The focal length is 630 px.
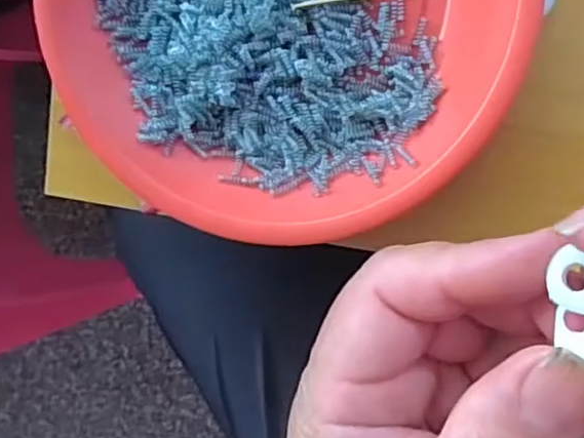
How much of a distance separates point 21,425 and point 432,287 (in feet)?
3.501

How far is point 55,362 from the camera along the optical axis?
3.377 feet

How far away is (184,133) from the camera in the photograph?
10.49 inches

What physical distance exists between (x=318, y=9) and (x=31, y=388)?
952 mm

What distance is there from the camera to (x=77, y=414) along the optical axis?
40.83 inches

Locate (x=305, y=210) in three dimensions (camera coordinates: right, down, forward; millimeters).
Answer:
(7, -4, 249)

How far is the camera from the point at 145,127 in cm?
26.6

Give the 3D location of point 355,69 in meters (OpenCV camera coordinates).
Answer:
(0.026, -0.060, 0.245)

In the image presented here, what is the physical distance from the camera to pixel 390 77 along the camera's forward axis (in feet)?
0.793

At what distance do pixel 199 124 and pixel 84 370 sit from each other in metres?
0.833

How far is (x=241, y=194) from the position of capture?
0.259m

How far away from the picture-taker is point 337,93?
0.247 metres

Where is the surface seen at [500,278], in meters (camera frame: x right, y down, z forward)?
(0.043, 0.012, 0.126)

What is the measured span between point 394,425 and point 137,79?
18.2cm

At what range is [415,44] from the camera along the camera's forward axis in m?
0.239

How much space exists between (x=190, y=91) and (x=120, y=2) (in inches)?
1.88

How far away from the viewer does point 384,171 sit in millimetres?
238
